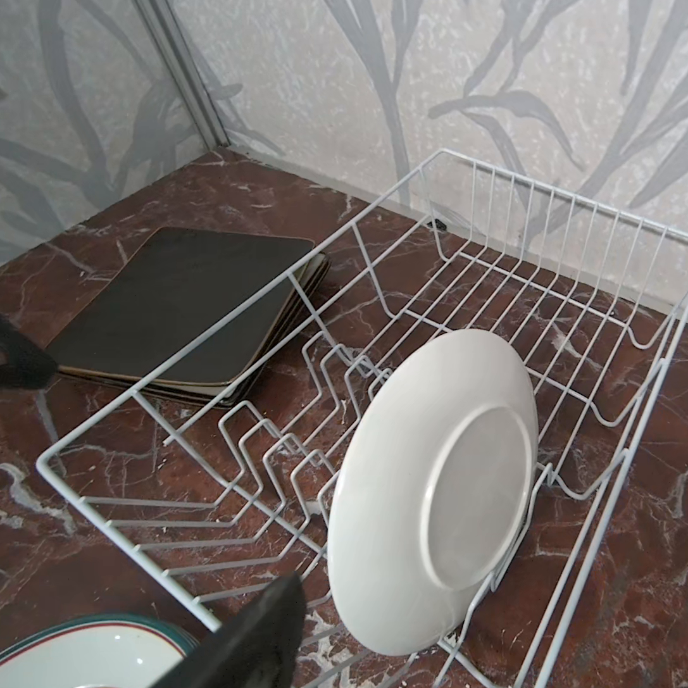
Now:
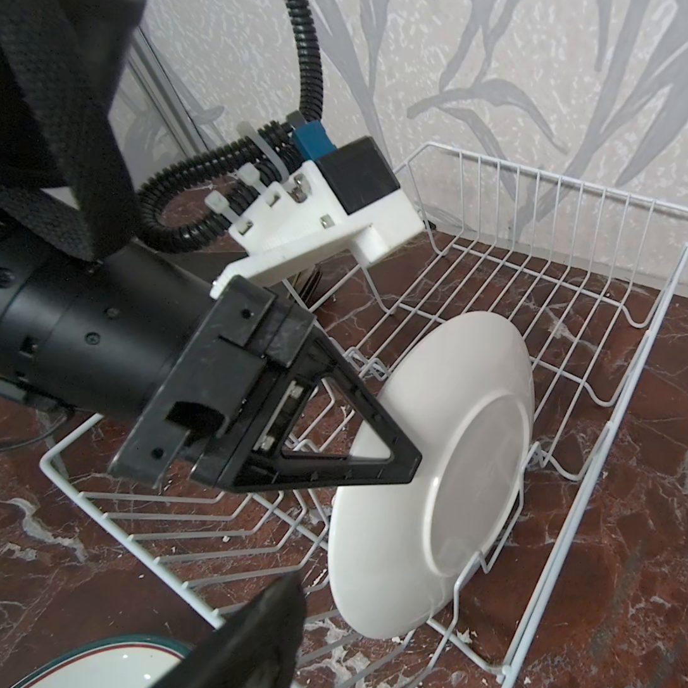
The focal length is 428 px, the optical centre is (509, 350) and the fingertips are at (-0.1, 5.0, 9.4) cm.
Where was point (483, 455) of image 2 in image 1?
[478, 466]
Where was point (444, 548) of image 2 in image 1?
[444, 560]
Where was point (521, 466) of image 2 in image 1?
[526, 482]
